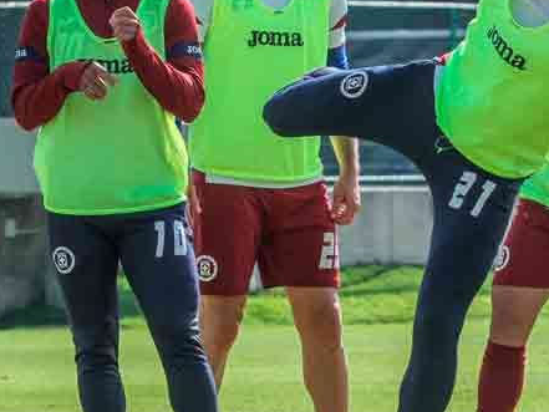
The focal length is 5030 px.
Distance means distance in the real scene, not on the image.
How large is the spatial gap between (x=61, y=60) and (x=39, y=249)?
1192 inches

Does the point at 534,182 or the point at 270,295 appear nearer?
the point at 534,182

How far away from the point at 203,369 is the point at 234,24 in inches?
74.0

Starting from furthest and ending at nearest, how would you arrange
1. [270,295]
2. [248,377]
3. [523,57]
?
[270,295] → [248,377] → [523,57]

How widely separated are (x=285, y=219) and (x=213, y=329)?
499mm

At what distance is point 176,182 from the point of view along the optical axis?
17.6 metres

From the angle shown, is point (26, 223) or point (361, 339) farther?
point (26, 223)

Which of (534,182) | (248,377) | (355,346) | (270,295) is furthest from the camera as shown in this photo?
(270,295)

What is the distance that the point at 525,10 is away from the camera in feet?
52.4

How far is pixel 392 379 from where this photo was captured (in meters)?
31.5

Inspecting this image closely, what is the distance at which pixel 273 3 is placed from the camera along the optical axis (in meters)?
18.9

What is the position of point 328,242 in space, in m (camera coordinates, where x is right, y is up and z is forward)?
(0.20, -0.14, 19.06)

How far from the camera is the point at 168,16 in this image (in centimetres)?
1766

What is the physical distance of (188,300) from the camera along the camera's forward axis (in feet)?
57.3

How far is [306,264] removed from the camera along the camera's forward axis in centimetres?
1894

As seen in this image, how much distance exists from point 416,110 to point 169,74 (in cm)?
127

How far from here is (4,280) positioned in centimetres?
4697

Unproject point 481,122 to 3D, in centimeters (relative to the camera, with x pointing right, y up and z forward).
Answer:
(65, 26, 1592)

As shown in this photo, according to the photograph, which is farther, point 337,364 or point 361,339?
point 361,339

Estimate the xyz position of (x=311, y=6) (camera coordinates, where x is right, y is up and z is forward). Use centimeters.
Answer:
(14, 76, 1914)

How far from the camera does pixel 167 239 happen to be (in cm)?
1744

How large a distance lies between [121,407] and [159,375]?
45.6ft

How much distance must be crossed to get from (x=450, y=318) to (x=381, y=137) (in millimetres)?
642
